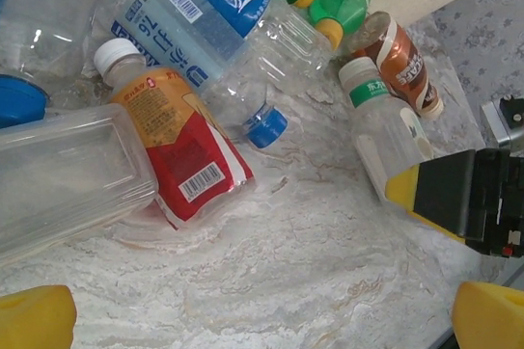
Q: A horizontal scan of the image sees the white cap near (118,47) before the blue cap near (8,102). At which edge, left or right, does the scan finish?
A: left
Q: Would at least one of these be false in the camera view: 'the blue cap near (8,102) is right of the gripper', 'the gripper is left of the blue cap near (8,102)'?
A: yes
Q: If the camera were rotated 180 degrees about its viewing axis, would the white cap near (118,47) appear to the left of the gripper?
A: no
